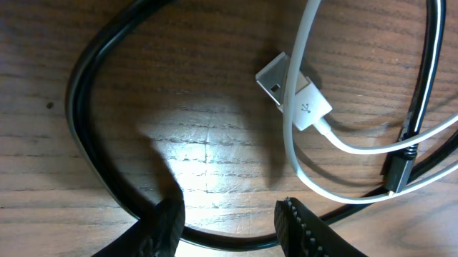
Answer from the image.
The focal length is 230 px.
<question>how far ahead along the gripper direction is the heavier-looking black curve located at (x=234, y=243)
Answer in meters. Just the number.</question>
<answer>0.010</answer>
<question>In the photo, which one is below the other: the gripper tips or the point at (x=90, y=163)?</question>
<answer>the gripper tips</answer>
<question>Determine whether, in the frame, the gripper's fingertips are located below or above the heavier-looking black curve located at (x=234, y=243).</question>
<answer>above</answer>
